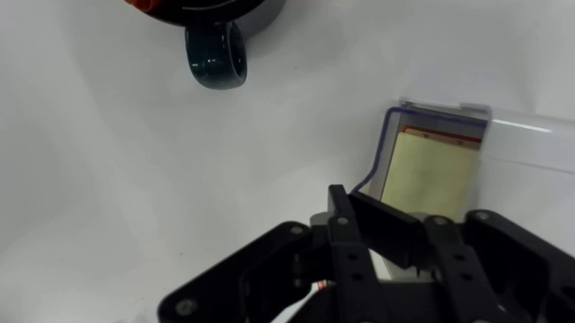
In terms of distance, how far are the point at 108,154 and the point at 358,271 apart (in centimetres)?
26.5

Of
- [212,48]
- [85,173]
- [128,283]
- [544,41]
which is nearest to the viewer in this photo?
[212,48]

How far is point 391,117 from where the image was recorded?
0.273 meters

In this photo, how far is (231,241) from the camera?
307 mm

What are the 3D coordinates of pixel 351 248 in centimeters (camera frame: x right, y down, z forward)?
(1.9, 2.6, 10.2)

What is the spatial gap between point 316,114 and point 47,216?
260mm

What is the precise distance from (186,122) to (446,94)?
21.6 centimetres

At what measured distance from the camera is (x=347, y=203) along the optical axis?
0.476 ft

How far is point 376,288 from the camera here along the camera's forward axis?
0.274 ft

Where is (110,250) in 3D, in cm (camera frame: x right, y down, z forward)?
(-16.9, 8.2, 31.0)

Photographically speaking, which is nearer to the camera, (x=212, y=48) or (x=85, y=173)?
(x=212, y=48)

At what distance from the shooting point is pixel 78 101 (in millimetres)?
273

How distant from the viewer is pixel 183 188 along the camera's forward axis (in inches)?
11.54

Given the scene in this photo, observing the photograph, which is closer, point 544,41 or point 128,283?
point 544,41

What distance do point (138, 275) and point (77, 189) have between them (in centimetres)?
9.9

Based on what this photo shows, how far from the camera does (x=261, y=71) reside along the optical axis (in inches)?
10.44

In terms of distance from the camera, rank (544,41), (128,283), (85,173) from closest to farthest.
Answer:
(544,41) < (85,173) < (128,283)

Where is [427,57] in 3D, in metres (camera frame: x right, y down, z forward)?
(0.109, -0.084, 0.261)

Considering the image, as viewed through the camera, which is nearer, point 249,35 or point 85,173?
point 249,35

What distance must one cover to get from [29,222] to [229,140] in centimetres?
20.3

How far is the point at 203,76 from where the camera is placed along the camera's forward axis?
0.193 m

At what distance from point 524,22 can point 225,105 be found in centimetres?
24.1

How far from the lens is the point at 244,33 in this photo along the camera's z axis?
0.258 m
